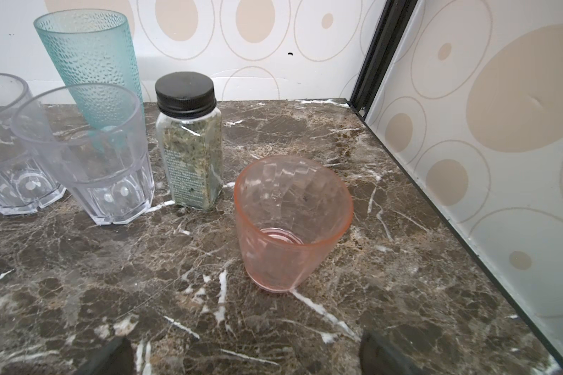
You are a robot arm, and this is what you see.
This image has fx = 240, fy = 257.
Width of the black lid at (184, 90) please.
Maybe 1.6 inches.

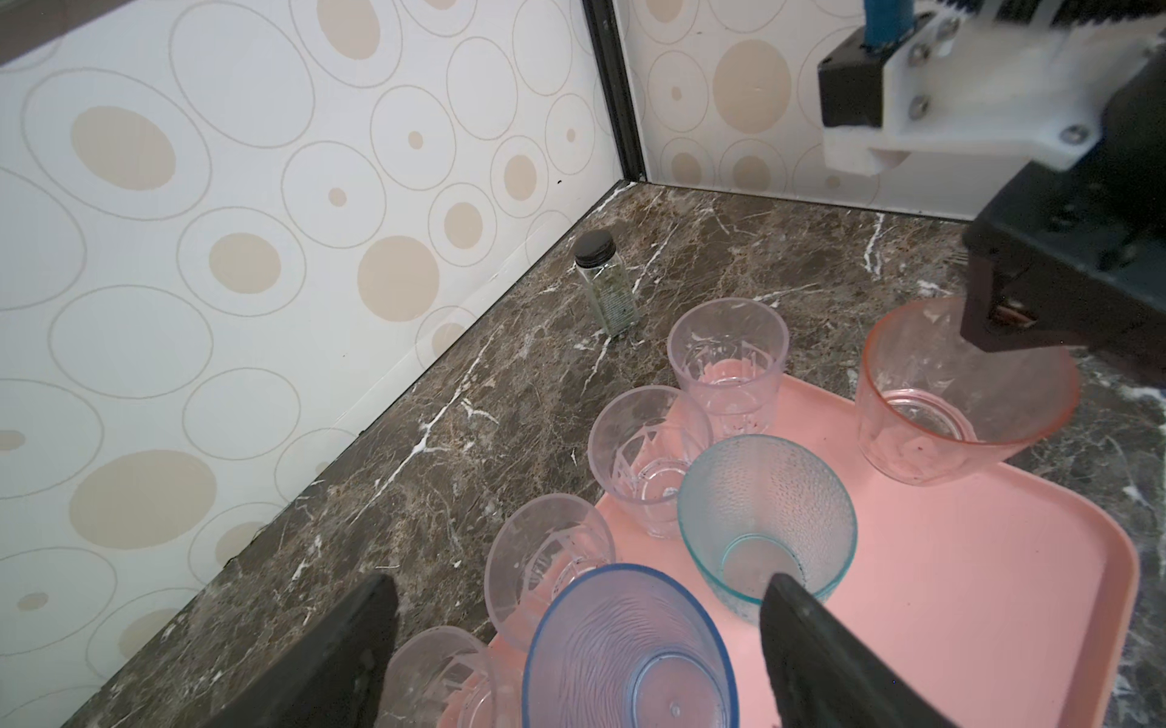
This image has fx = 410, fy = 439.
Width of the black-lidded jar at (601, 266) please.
Maybe 1.9 inches.

